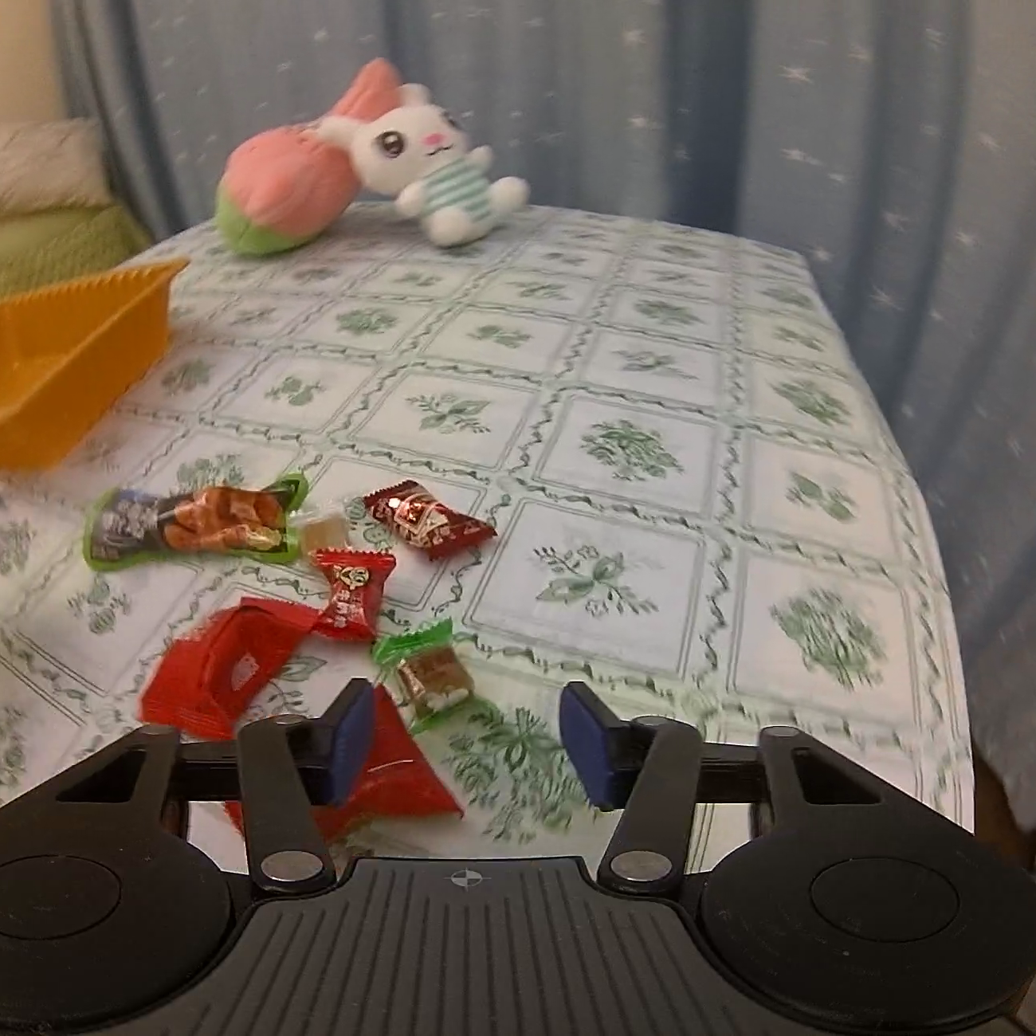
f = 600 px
The small red candy at pixel column 352, row 594 appears at a camera distance of 8 inches.
From the camera's viewpoint, the farther of the green-wrapped candy at pixel column 432, row 674 and the pillow is the pillow.
Straight-line distance, the small red candy at pixel column 352, row 594 to the large red packet at pixel column 221, row 669: 2 inches.
As the crow flies, the green-wrapped candy at pixel column 432, row 674 to the pink plush at pixel column 288, row 190 is 18 inches.
Straight-line distance, the green-edged packet at pixel column 197, row 523 to the dark red candy at pixel column 428, row 519: 4 inches.
Seen from the camera, the green-edged packet at pixel column 197, row 523 lies at a depth of 9 inches.
In the real scene, the white rabbit plush at pixel column 434, row 171 and the pillow at pixel column 29, row 166 are separated by 49 inches, point to point.
